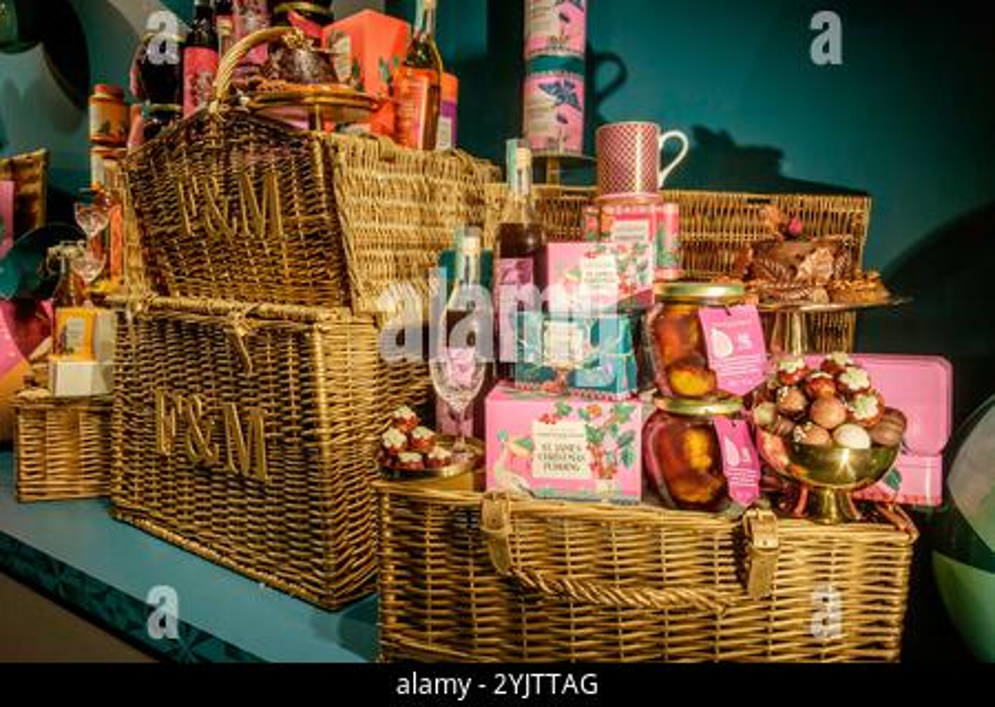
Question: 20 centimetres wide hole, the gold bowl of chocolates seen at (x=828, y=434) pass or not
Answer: yes

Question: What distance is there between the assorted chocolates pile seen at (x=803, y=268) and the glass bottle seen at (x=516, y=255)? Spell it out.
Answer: thirty-three centimetres

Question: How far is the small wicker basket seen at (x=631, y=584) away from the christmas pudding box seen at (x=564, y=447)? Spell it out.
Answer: fourteen centimetres

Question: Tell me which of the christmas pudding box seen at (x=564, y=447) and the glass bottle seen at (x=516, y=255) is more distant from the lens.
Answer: the glass bottle

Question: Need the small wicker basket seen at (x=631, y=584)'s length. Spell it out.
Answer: forty-nine centimetres

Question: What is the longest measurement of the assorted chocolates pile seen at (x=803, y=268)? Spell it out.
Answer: seventeen centimetres

